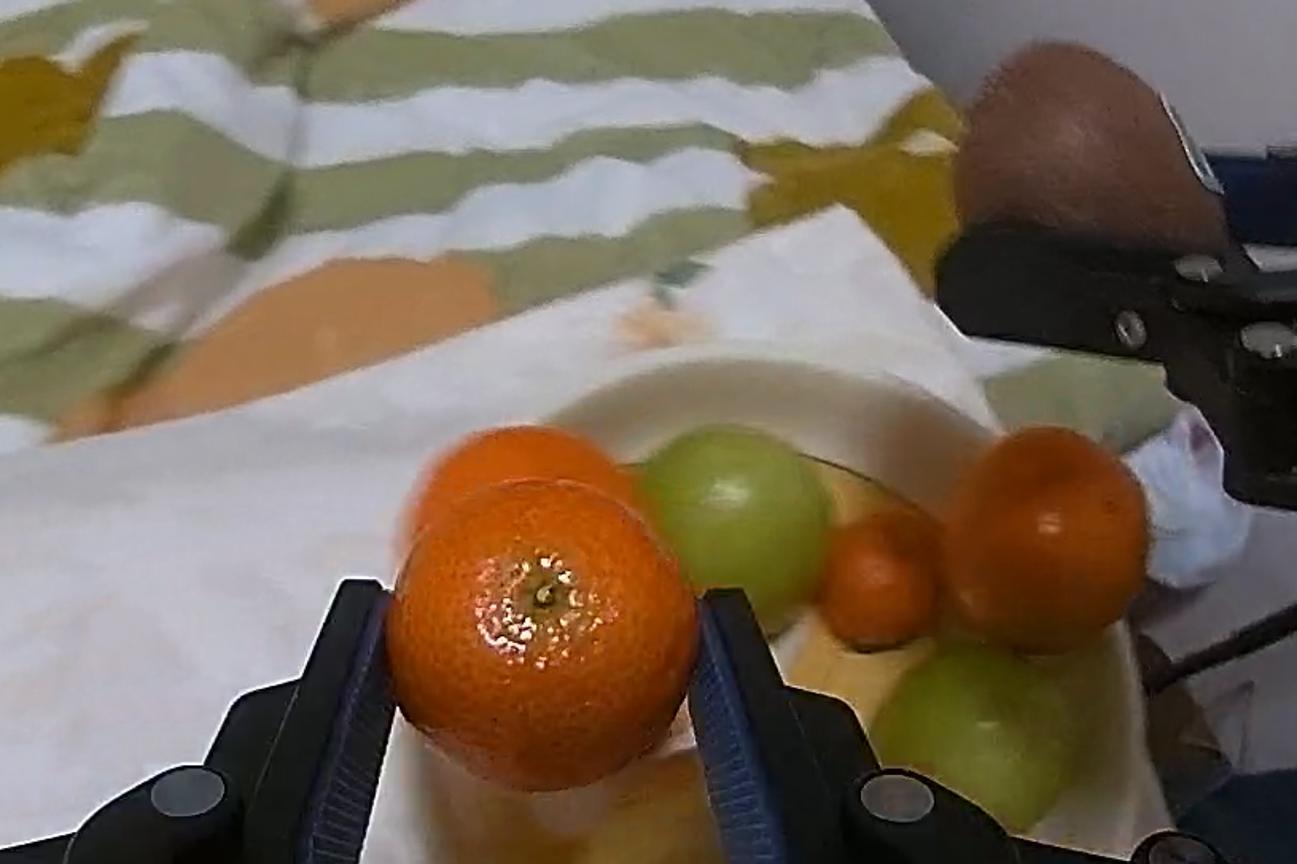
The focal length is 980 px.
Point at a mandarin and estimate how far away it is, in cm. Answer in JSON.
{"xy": [538, 634], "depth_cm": 9.9}
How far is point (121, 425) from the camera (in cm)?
44.1
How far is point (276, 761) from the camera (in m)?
0.08
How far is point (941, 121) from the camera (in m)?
0.61
